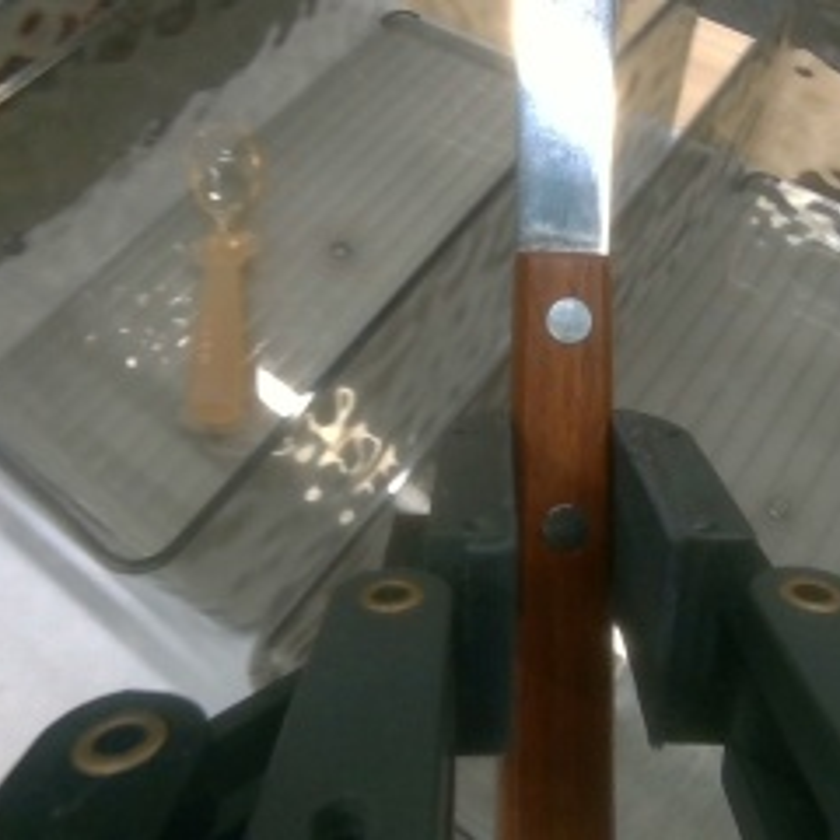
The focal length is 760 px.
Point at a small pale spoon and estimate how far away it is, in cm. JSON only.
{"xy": [215, 330], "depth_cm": 26.7}
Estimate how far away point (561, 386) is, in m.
0.093
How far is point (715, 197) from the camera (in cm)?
28.5
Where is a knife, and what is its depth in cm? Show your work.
Location: (561, 351)
Opposite edges: (512, 420), (610, 420)
Apparent span = 610 − 512 = 98 px
Physical span ≈ 1.2 cm
Distance from the camera = focal length × physical span ÷ apparent span = 760 × 1.2 ÷ 98 = 9.3 cm
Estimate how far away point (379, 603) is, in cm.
7.0
